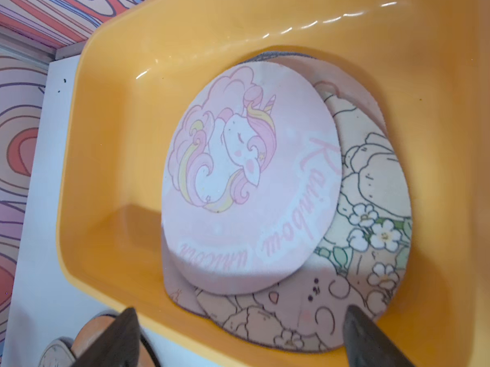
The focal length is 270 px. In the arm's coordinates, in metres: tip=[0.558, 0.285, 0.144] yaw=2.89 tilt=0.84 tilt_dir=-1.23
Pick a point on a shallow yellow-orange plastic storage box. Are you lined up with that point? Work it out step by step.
Shallow yellow-orange plastic storage box: at (246, 7)
Spot straight below the gripper: (331, 278)
Offset right in the picture ≈ -0.055 m
Offset up in the picture ≈ 0.203 m
Picture right, in the arm's axes = (cos(yaw), sin(yaw)) = (cos(2.89), sin(2.89)) = (-0.969, 0.249)
Picture up, in the arm's axes = (-sin(yaw), cos(yaw)) = (-0.249, -0.969)
Move = offset right · picture right + offset up · picture up = -0.055 · (-0.969, 0.249) + 0.203 · (-0.249, -0.969) = (0.003, -0.210) m
Target = tip + move = (0.558, 0.285) + (0.003, -0.210) = (0.561, 0.075) m
Distance to move = √(0.003² + (-0.210)²) = 0.210 m
Lined up (within 0.02 m)? 0.210 ≥ 0.02, so no
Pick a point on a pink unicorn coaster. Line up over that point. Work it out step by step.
Pink unicorn coaster: at (238, 176)
Spot straight below the gripper: (331, 278)
Offset right in the picture ≈ -0.070 m
Offset up in the picture ≈ 0.069 m
Picture right, in the arm's axes = (cos(yaw), sin(yaw)) = (cos(2.89), sin(2.89)) = (-0.969, 0.249)
Picture up, in the arm's axes = (-sin(yaw), cos(yaw)) = (-0.249, -0.969)
Move = offset right · picture right + offset up · picture up = -0.070 · (-0.969, 0.249) + 0.069 · (-0.249, -0.969) = (0.051, -0.084) m
Target = tip + move = (0.558, 0.285) + (0.051, -0.084) = (0.609, 0.201) m
Distance to move = √(0.051² + (-0.084)²) = 0.098 m
Lined up already (within 0.02 m)? 0.098 ≥ 0.02, so no
